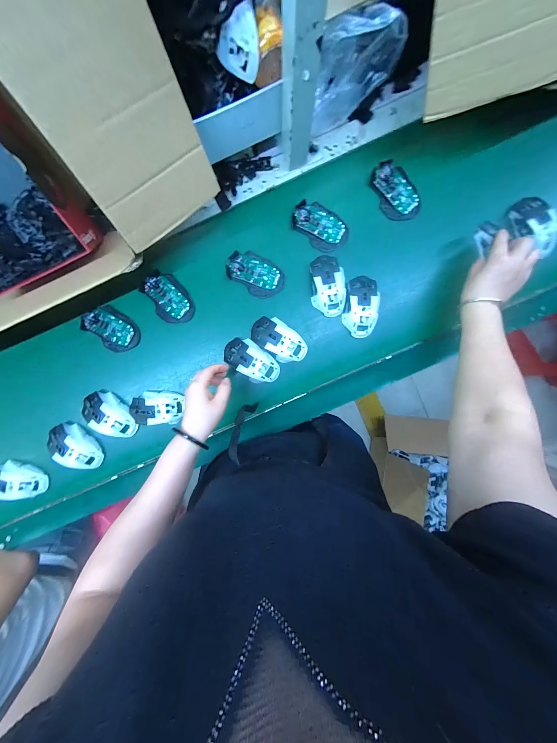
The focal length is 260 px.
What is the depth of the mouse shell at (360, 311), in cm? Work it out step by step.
Edge pixels: (367, 276), (355, 338)
True size: about 12.3 cm
Size in the image = sqrt((367 - 355)^2 + (338 - 276)^2) = 63 px
Distance = focal length * true size / size in the image = 260 * 12.3 / 63 = 50.8 cm
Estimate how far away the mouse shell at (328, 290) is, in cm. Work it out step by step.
Edge pixels: (327, 255), (329, 317)
True size: about 12.1 cm
Size in the image = sqrt((329 - 327)^2 + (317 - 255)^2) = 62 px
Distance = focal length * true size / size in the image = 260 * 12.1 / 62 = 50.7 cm
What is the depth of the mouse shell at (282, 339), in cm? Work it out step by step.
Edge pixels: (255, 322), (303, 359)
True size: about 12.1 cm
Size in the image = sqrt((303 - 255)^2 + (359 - 322)^2) = 61 px
Distance = focal length * true size / size in the image = 260 * 12.1 / 61 = 51.6 cm
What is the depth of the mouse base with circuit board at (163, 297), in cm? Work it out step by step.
Edge pixels: (150, 273), (187, 322)
True size: about 12.1 cm
Size in the image = sqrt((187 - 150)^2 + (322 - 273)^2) = 61 px
Distance = focal length * true size / size in the image = 260 * 12.1 / 61 = 51.6 cm
